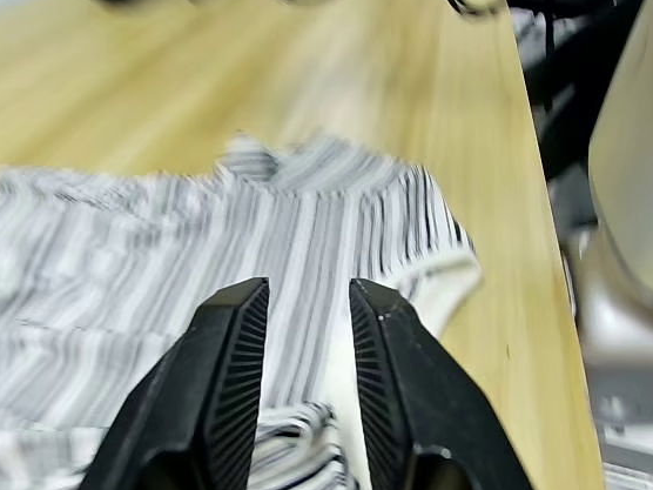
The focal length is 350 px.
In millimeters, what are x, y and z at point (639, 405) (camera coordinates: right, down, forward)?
(206, 106, 230)

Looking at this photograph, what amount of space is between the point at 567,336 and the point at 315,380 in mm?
152

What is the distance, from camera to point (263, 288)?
0.299ft

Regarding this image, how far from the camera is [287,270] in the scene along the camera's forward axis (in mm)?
250

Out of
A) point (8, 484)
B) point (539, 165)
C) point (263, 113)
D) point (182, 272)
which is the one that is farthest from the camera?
point (263, 113)

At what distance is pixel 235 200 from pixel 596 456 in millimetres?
278

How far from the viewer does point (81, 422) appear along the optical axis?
0.607 ft

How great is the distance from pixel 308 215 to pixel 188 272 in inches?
3.96

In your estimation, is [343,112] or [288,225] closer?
[288,225]

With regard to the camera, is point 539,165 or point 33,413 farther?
point 539,165

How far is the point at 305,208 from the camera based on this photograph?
11.47 inches

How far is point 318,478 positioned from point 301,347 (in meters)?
0.072

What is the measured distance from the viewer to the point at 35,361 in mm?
211

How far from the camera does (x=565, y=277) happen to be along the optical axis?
24.2cm

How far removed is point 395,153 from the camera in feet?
1.130

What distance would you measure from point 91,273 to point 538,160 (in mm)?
379

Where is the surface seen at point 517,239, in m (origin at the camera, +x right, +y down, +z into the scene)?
(0.140, -0.004, 0.266)

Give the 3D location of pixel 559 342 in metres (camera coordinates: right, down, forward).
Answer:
(0.137, 0.058, 0.209)

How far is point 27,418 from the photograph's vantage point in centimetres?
18.8

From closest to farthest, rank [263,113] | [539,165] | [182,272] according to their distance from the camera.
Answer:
[182,272] → [539,165] → [263,113]

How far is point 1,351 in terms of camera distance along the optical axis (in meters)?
0.217

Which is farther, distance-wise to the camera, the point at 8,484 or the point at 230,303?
the point at 8,484

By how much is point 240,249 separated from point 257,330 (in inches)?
7.39
